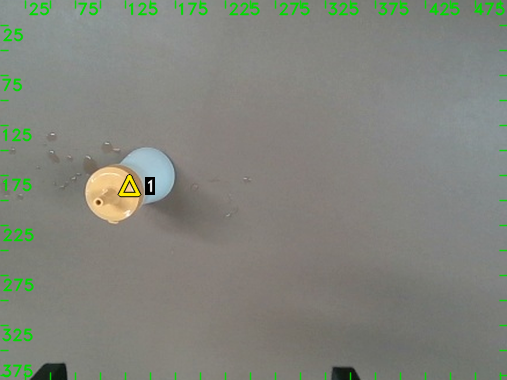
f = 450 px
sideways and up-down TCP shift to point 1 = Left by 3.4 in, then up by 2.1 in
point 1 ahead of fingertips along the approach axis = 10.8 in
